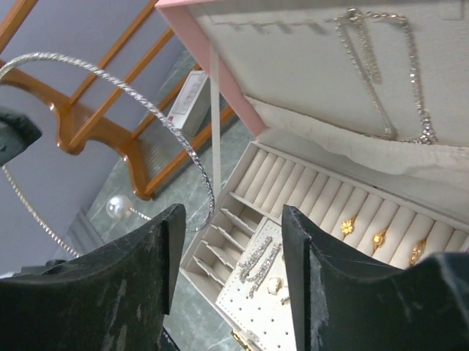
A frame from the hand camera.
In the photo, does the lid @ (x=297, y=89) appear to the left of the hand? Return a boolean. False
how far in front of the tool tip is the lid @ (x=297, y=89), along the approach 0.13 meters
